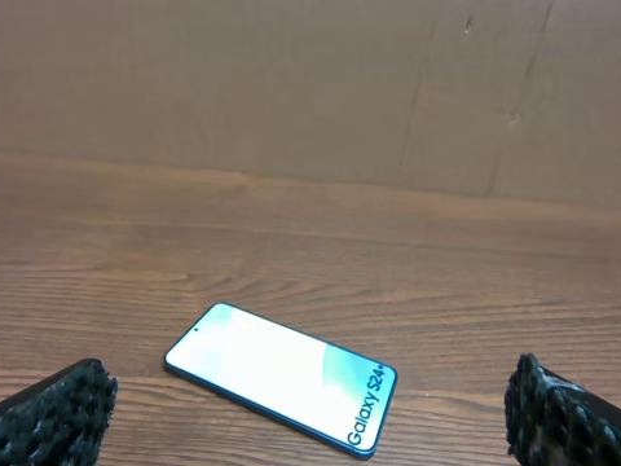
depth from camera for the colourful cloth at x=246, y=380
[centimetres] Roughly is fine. not in frame
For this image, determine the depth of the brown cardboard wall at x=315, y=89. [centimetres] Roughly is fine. about 57 cm
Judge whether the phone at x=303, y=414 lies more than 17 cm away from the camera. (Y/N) Y
